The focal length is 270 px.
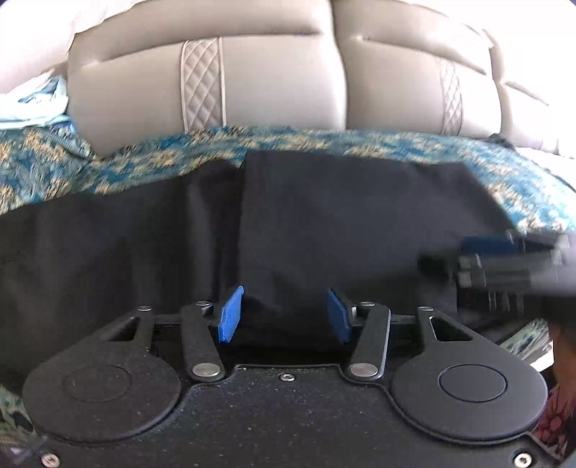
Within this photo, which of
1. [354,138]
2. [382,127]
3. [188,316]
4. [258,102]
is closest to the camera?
[188,316]

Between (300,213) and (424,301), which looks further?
(300,213)

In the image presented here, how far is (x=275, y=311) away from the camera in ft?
0.559

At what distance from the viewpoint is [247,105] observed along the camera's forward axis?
0.511 meters

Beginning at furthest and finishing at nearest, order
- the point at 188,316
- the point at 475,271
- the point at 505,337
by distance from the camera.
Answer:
the point at 505,337, the point at 475,271, the point at 188,316

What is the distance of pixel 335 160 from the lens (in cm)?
28.4

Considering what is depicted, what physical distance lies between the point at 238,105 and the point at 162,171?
0.824ft

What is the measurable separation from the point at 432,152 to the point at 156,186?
41.5cm

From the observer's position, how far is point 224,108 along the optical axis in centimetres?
50.0

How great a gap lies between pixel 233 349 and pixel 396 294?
120 mm

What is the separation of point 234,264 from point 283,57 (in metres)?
0.503

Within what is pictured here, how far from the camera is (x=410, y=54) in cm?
55.7

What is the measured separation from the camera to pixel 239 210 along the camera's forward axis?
23.4 cm

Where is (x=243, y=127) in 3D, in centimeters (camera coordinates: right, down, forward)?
(-8.7, -20.3, 51.5)

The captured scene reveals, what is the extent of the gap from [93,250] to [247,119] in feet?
1.394

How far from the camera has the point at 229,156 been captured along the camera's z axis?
0.364 m

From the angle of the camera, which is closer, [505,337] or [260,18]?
[505,337]

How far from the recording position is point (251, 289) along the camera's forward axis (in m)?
0.181

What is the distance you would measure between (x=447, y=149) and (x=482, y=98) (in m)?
0.488

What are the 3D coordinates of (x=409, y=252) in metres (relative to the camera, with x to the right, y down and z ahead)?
(0.103, 0.021, 0.211)

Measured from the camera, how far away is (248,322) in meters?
0.164

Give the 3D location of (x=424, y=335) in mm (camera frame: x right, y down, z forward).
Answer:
(44, 34, 72)

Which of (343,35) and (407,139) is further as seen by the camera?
(343,35)
